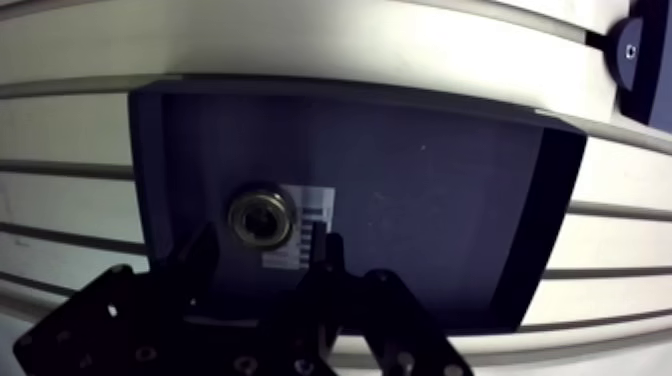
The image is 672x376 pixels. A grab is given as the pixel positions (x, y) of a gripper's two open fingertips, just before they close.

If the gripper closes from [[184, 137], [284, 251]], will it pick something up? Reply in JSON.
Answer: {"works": false, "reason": "blocked"}

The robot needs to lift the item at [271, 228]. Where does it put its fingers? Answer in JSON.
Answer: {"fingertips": [[208, 159], [310, 266]]}

